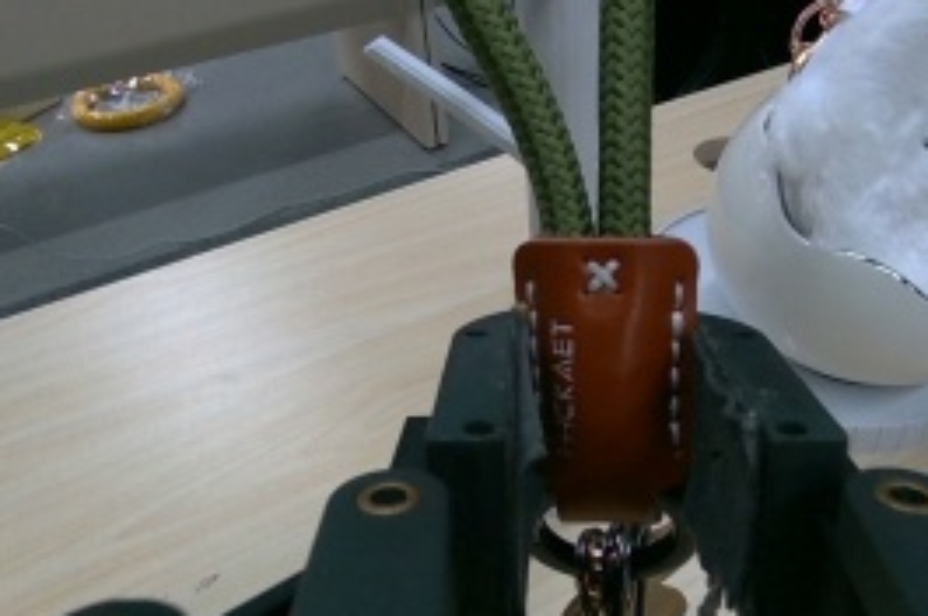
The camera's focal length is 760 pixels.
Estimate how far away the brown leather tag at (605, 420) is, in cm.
9.8
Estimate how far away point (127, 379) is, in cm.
33.8
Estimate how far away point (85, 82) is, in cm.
133.3
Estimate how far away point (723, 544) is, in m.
0.09
